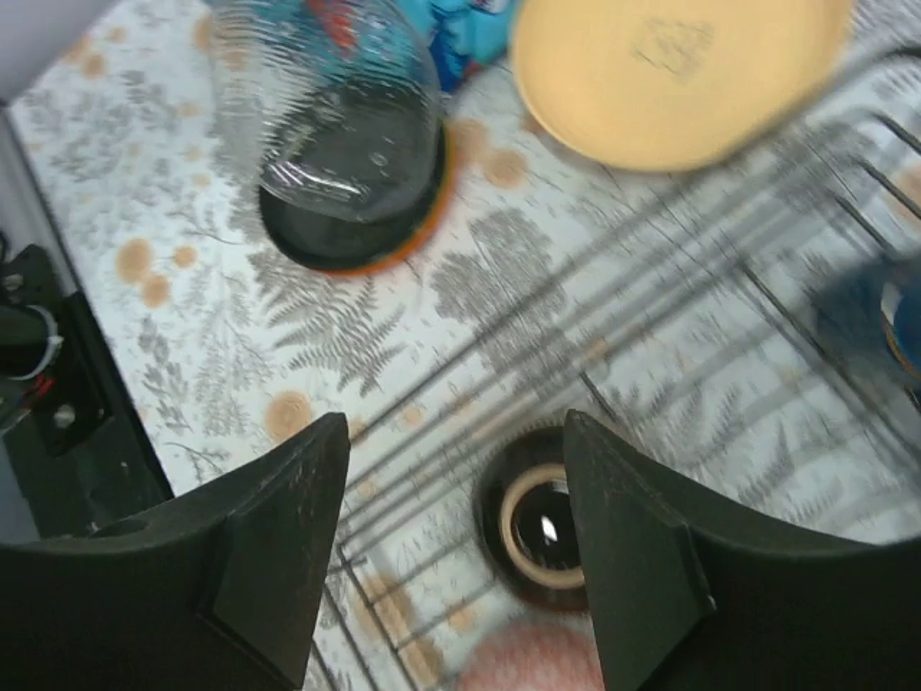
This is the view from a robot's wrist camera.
Query: Where is the dish rack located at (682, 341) left-right relative to the gripper fingers, and how far (centimetres)? A rough figure will do. Return JSON. Positive means right.
Result: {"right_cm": 14}
Query: The dish rack: how far in front of the fingers, along the direction the hand points (centimetres)? A rough figure will do. Return JSON.
Result: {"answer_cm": 14}
